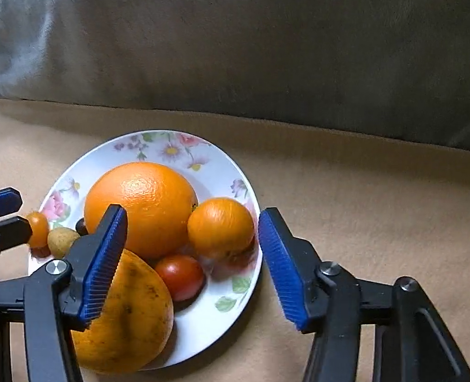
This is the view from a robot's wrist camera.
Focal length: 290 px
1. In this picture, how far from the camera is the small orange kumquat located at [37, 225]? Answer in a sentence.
It's about 173 millimetres away.
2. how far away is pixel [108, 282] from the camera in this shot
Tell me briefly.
89 millimetres from the camera.
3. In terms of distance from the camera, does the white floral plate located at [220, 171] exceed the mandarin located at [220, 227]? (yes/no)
Yes
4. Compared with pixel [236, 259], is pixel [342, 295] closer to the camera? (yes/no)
Yes
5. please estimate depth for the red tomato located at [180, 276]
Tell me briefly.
About 157 millimetres.
